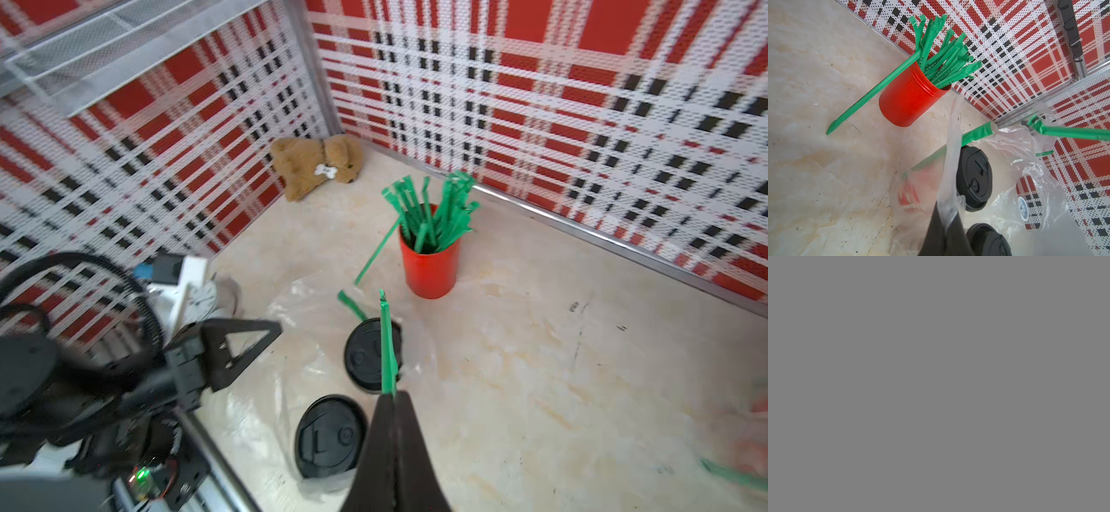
**Question:** Can you see whether pixel (1092,174) or the lids at (974,177) is farther from the camera?
**Answer:** Pixel (1092,174).

**Question:** Can you see whether pixel (1089,181) or pixel (884,236) is farther from the camera?
**Answer:** Pixel (1089,181).

**Question:** Can you see whether pixel (808,33) or pixel (806,225) is farther from the camera?
**Answer:** Pixel (808,33).

**Question:** Can you see whether pixel (773,237) or pixel (836,55) is farther from the camera?
**Answer:** Pixel (836,55).

**Question:** How far apart, point to point, are pixel (808,33) and the lids at (974,177)?
**Answer:** 43 cm.

